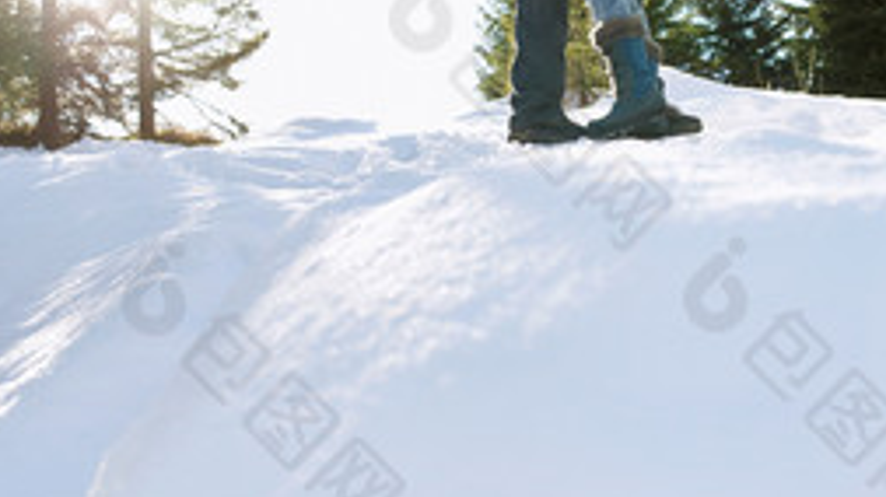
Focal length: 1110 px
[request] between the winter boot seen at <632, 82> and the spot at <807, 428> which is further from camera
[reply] The winter boot seen at <632, 82>.
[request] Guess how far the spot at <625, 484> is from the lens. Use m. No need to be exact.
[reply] About 1.8 meters from the camera.
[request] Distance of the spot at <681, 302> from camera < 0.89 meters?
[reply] No
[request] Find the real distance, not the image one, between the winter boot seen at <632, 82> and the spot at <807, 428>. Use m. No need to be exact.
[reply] I get 2.2 meters.
